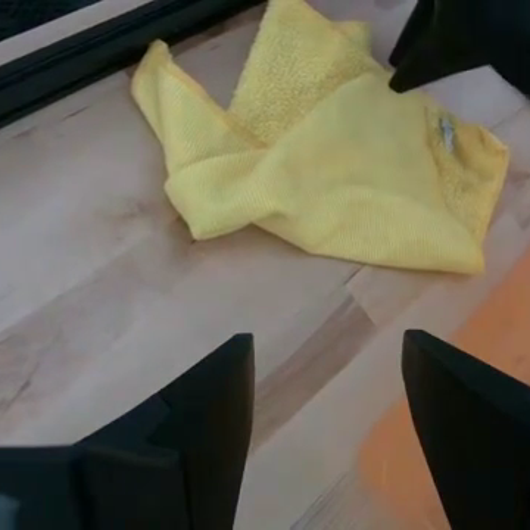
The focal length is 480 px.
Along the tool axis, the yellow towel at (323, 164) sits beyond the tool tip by 20.0 centimetres.
